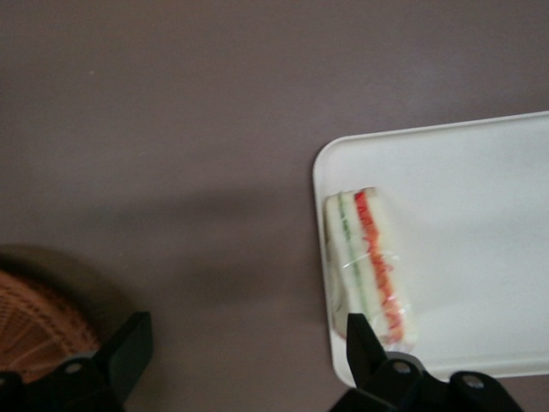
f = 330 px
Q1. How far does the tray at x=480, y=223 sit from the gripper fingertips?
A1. 27.5 centimeters

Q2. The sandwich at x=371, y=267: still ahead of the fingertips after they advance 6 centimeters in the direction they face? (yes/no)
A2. Yes

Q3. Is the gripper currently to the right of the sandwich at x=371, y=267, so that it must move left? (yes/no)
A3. No

